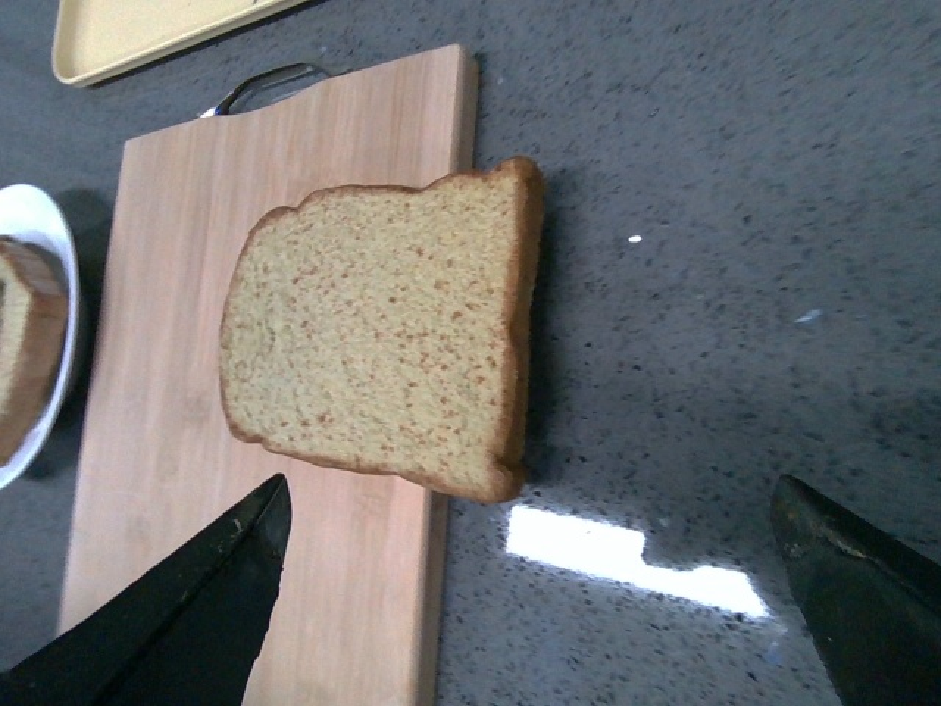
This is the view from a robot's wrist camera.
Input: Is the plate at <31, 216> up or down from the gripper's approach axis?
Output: down
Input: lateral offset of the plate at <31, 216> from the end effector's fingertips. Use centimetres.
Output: left: 28.8 centimetres
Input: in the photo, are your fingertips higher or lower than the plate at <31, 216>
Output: lower
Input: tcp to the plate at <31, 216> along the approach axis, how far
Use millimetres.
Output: 288 millimetres
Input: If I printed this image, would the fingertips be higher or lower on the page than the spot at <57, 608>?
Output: higher
